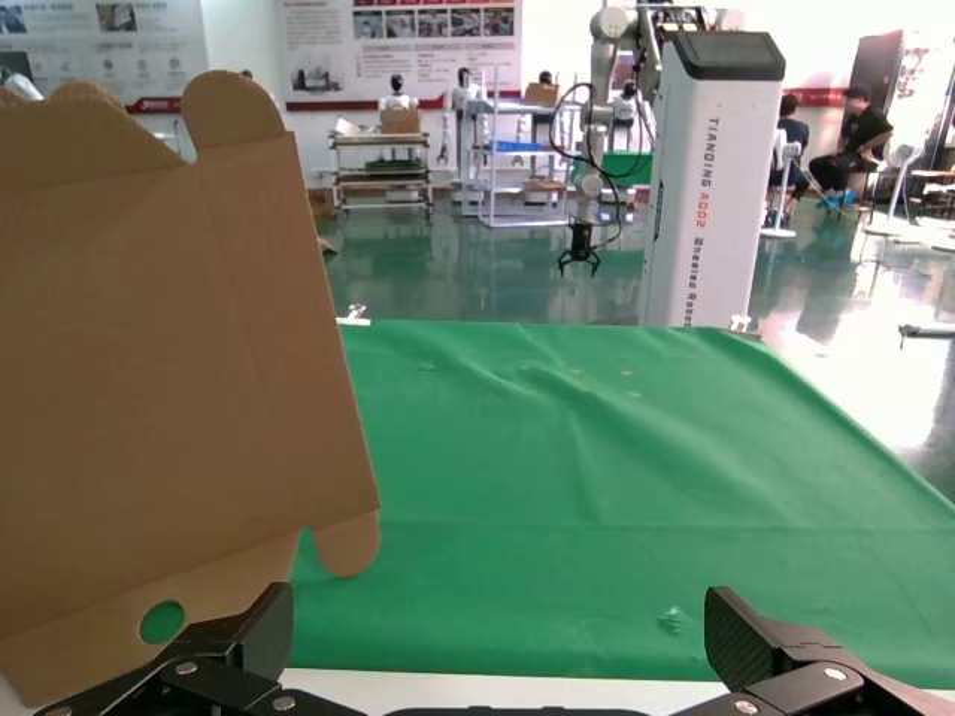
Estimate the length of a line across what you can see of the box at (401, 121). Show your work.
Real size ≈ 20.2 cm
Opposite edges: (382, 121), (421, 121)
Size in pixels = 421 - 382 = 39 px
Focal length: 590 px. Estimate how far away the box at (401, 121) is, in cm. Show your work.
Depth = focal length * real size / size in pixels = 590 * 20.2 / 39 = 305.6 cm
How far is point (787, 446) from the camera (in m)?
0.518
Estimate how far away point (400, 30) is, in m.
3.437
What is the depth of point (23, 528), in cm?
31.9
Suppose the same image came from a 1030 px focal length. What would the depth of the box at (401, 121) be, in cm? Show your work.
Depth = focal length * real size / size in pixels = 1030 * 20.2 / 39 = 533.5 cm
